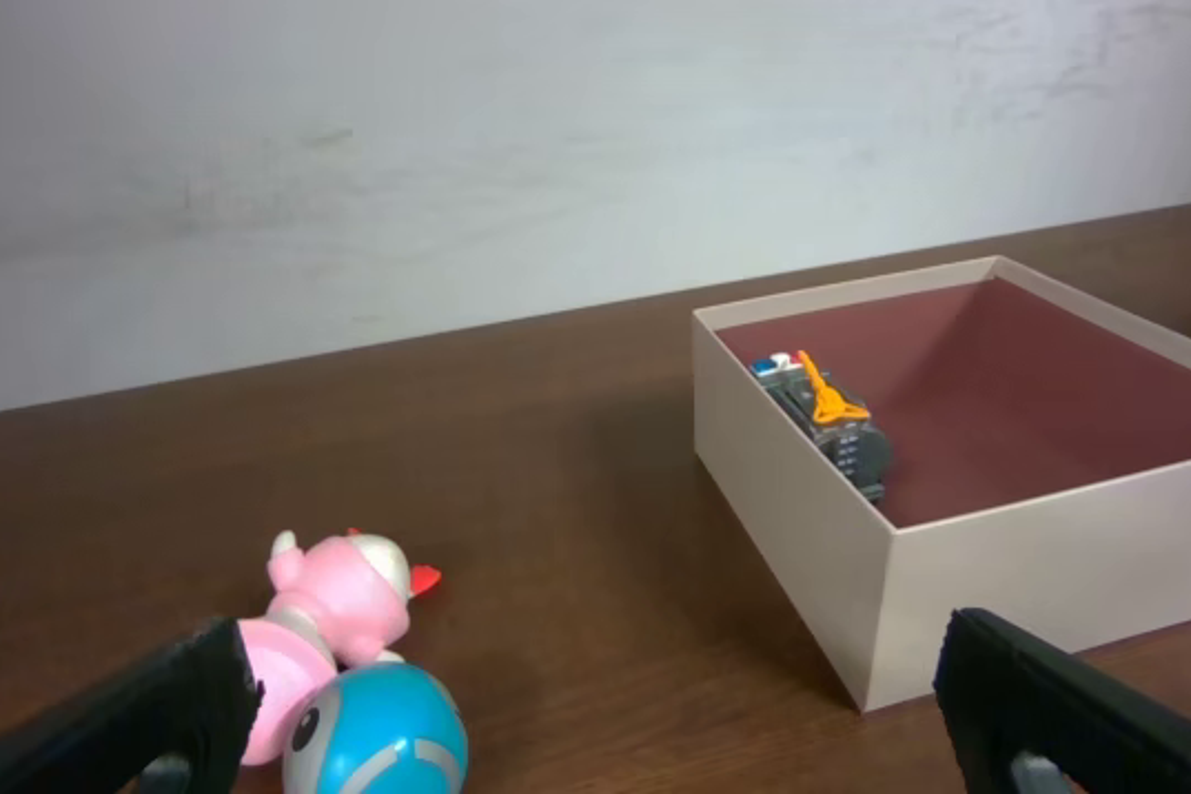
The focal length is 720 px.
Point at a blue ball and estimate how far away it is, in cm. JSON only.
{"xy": [375, 737], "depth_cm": 22.1}
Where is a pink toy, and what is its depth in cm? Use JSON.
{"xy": [347, 584], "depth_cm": 30.4}
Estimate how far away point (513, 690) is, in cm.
29.9
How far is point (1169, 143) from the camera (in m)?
0.711
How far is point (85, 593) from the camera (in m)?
0.375
